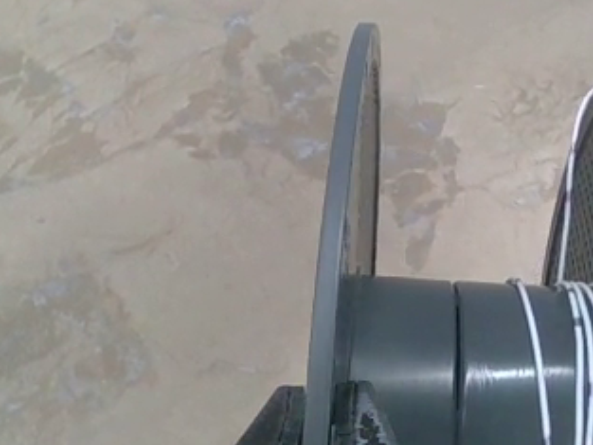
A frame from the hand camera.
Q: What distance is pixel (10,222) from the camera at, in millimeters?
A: 449
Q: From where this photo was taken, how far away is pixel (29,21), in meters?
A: 0.514
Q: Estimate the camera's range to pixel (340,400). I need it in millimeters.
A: 127
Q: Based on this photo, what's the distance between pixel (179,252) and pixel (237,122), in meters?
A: 0.092
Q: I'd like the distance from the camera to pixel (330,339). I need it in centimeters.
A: 11.7
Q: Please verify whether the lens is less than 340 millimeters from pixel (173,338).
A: no
